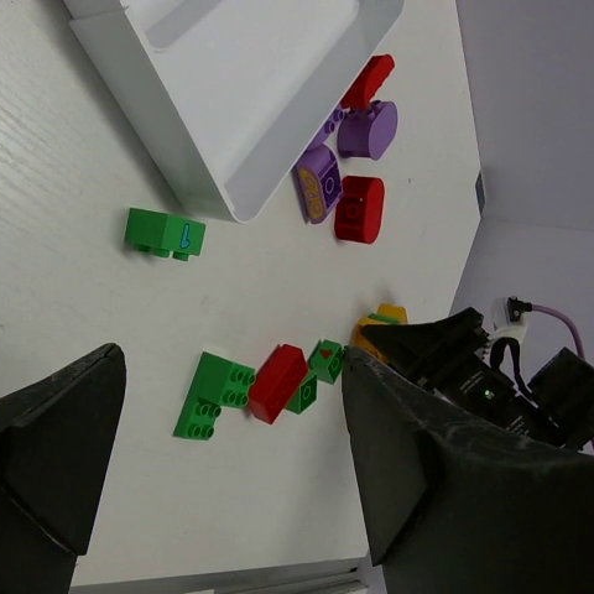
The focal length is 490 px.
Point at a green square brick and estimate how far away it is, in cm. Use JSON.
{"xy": [227, 380], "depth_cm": 34.1}
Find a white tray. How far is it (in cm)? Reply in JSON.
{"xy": [227, 86], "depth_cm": 31.2}
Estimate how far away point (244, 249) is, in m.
0.369
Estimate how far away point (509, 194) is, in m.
0.906
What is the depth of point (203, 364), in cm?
35.4
